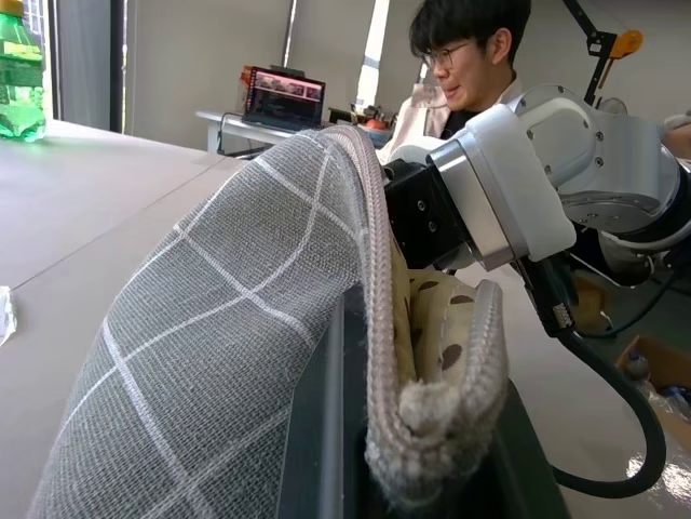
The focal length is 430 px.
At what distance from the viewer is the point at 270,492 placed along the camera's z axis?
76 millimetres

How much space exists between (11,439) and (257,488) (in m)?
0.14

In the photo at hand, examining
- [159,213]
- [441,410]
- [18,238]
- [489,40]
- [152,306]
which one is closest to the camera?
[441,410]

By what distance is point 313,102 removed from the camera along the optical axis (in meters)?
1.44

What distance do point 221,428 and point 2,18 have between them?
0.62 metres

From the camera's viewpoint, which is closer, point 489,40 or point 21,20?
point 21,20

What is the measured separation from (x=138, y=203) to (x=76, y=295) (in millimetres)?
194

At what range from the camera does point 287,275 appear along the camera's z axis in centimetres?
11.2

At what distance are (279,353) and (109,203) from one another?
385 millimetres

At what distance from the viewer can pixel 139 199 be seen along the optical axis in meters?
0.43

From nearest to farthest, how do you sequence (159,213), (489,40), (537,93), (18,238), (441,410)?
(441,410) → (537,93) → (18,238) → (159,213) → (489,40)

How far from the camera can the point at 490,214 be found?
14.9cm

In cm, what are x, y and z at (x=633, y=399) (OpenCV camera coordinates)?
(10.7, 5.1, 15.7)

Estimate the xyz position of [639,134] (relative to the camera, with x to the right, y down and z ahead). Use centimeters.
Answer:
(14.2, -6.2, 20.4)

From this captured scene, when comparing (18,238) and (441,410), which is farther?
(18,238)

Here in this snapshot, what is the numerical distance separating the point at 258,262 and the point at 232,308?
1.6cm

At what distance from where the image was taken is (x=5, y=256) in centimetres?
27.6

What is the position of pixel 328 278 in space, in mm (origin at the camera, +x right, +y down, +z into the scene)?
(-5, 4, 106)

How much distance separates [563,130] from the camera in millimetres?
180

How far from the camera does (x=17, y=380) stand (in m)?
0.18

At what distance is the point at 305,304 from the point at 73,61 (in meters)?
1.36

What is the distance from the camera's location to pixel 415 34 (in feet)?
2.99

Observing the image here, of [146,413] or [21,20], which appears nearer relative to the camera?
[146,413]
